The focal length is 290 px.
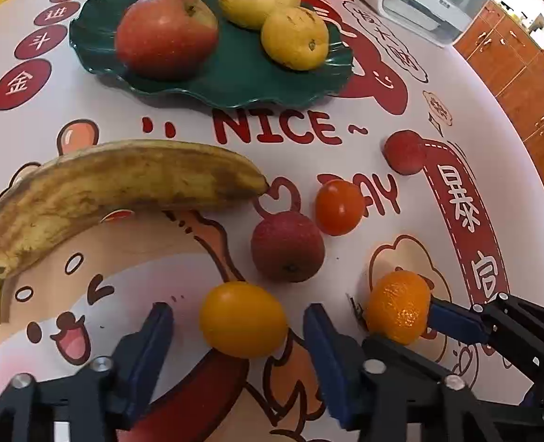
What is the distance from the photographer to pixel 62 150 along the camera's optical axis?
13.2 cm

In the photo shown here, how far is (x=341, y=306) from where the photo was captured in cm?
14.9

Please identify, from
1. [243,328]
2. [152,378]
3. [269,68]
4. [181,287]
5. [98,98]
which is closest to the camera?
[152,378]

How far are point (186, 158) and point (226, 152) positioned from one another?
0.020m

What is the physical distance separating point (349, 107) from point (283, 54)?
0.072 metres

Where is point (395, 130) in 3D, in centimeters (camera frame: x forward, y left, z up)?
(23.6, -11.3, 8.2)

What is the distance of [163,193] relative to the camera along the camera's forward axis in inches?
4.52

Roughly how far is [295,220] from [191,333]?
2.71 inches

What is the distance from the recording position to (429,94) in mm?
311

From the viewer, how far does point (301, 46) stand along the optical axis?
0.602 feet

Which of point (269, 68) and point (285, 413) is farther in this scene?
point (269, 68)

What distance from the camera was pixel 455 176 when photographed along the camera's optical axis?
24.7cm

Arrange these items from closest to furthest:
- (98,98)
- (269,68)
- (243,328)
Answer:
(243,328) < (98,98) < (269,68)

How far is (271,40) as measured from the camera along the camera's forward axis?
0.610 feet

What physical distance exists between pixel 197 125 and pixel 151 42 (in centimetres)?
6.0

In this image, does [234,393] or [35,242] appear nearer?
[35,242]

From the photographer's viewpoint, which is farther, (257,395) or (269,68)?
(269,68)

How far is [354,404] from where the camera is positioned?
0.067 meters

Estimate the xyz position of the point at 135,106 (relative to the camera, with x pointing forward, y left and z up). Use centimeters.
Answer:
(15.9, 8.5, 7.5)

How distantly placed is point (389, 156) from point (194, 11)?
6.66 inches

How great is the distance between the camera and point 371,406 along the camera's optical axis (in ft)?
0.210

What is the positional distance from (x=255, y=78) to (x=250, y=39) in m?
0.058

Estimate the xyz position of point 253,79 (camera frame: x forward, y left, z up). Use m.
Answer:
(0.192, 0.011, 0.103)
